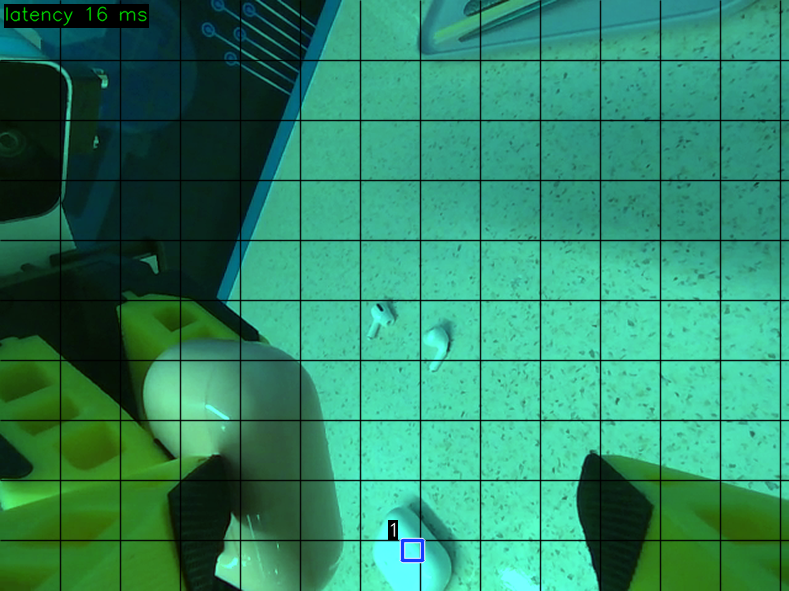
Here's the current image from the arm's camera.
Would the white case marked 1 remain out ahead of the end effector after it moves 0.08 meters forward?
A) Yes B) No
A)
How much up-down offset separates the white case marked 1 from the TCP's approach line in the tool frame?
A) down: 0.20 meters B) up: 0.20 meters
A)
